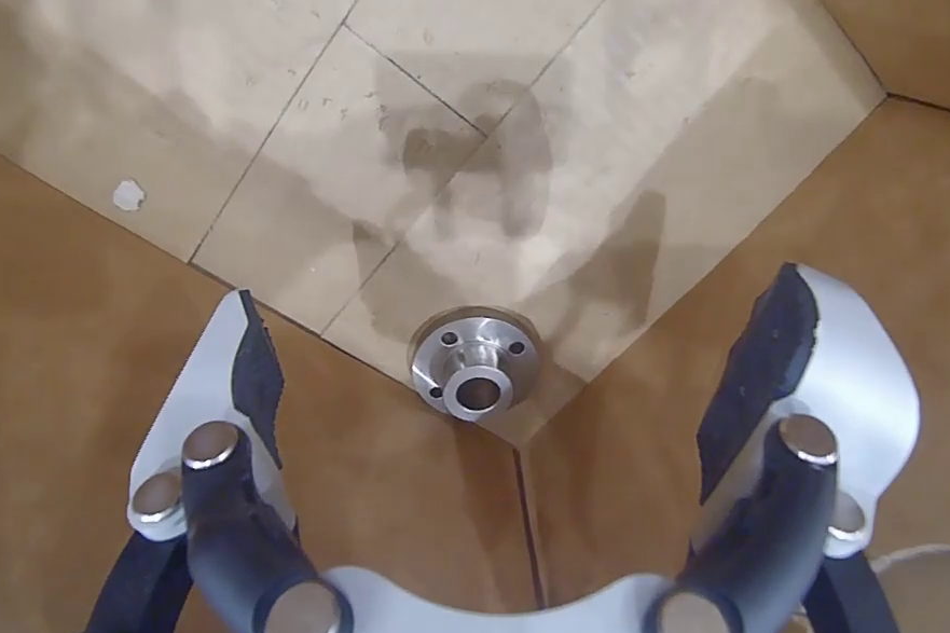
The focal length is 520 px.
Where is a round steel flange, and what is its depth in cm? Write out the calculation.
Location: (473, 362)
Edges: (411, 366), (538, 366)
Size in pixels = 538 - 411 = 127 px
Real size ≈ 5.4 cm
Distance = focal length × real size / size in pixels = 520 × 5.4 / 127 = 22.1 cm
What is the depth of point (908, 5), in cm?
13.5
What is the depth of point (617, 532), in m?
0.191
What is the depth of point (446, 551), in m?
0.186
